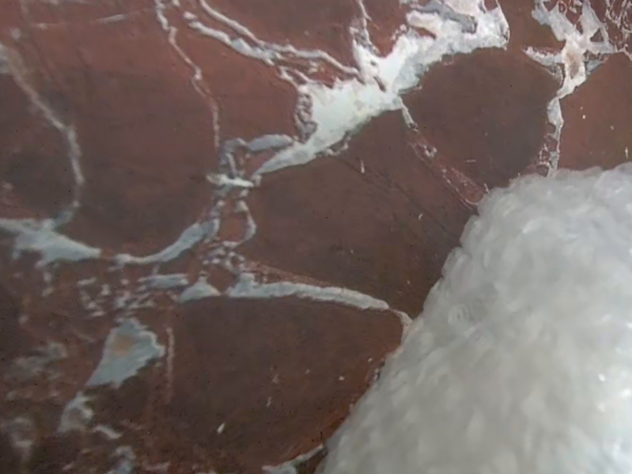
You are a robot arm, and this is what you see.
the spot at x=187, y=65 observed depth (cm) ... 13.4
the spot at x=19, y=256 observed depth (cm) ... 11.6
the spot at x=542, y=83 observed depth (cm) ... 19.2
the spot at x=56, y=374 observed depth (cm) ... 11.6
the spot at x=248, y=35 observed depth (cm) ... 14.2
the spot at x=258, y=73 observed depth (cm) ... 14.1
